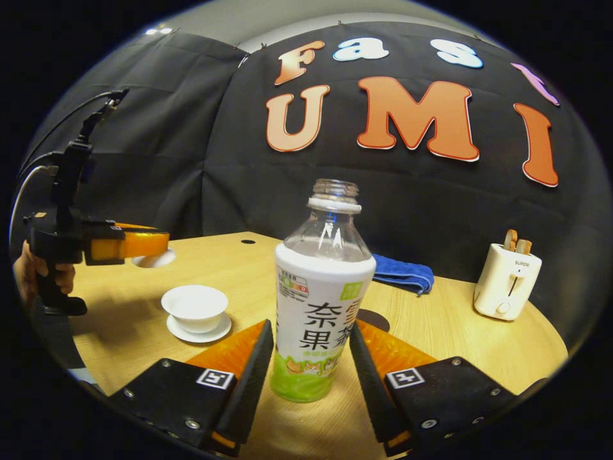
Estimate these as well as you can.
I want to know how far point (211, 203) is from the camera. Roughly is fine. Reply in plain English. The camera is 85 cm from point (211, 203).
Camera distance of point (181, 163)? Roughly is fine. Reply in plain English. Maybe 81 cm.
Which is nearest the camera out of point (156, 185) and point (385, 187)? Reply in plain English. Point (385, 187), it seems.
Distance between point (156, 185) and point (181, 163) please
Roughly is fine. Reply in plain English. 18 cm or so.
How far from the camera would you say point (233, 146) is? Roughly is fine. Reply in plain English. It's roughly 79 cm from the lens.
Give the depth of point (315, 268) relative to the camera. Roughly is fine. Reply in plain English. The camera is 9 cm from point (315, 268).
